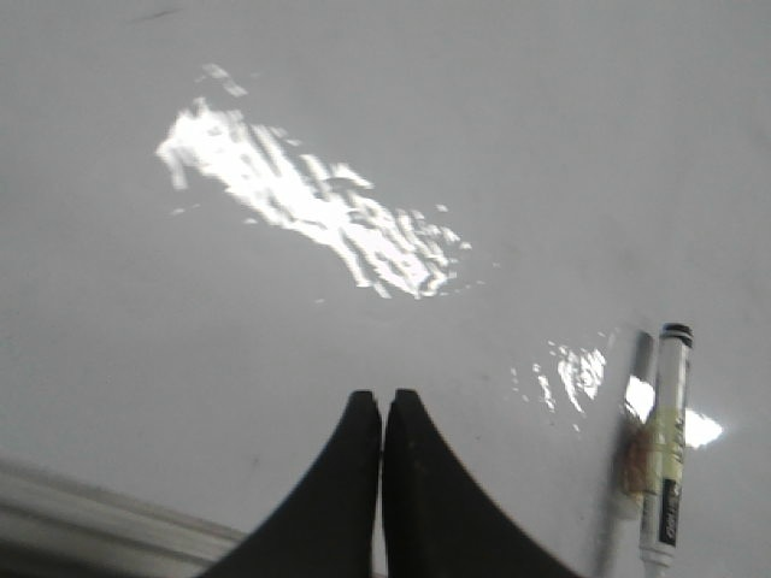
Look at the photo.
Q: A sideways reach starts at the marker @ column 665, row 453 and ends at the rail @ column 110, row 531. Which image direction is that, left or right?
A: left
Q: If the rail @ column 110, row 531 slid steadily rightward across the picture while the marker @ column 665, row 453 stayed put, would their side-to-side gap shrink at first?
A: yes
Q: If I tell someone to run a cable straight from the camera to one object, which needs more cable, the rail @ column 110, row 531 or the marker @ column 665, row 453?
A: the marker
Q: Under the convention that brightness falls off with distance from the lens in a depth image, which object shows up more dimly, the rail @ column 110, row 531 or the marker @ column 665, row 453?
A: the marker
